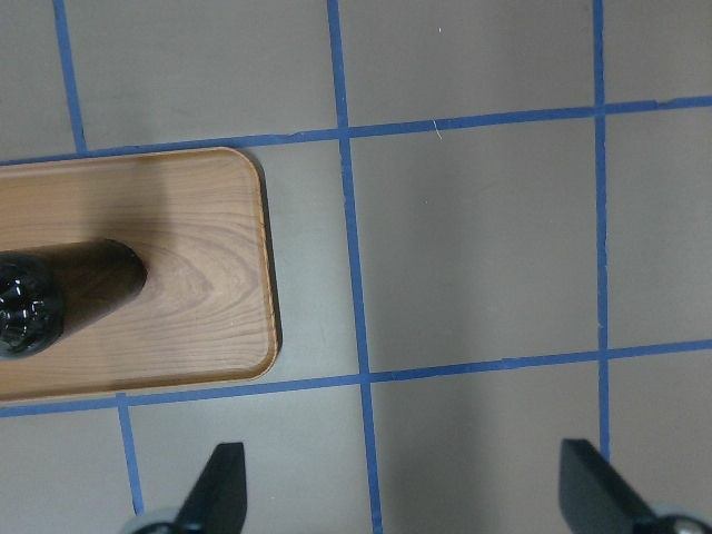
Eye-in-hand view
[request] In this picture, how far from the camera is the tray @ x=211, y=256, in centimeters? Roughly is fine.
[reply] About 49 centimeters.
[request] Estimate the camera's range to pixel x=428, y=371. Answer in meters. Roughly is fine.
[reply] About 0.52 meters.
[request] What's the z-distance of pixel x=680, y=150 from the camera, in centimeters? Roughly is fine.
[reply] About 49 centimeters.
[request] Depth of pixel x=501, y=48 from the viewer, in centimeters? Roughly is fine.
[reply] About 48 centimeters.
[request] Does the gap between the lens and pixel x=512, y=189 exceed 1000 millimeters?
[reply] No.
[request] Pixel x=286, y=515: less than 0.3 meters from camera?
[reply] No.
